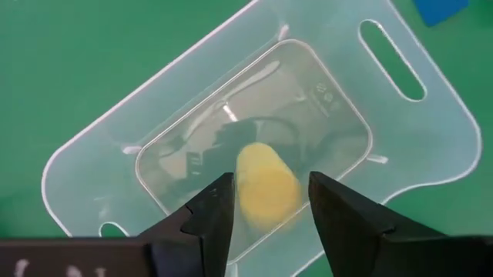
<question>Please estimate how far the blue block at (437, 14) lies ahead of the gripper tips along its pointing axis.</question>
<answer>Around 0.134 m forward.</answer>
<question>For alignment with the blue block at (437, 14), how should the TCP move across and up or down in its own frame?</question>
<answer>The gripper should go 0.147 m right and 0.085 m up.</answer>
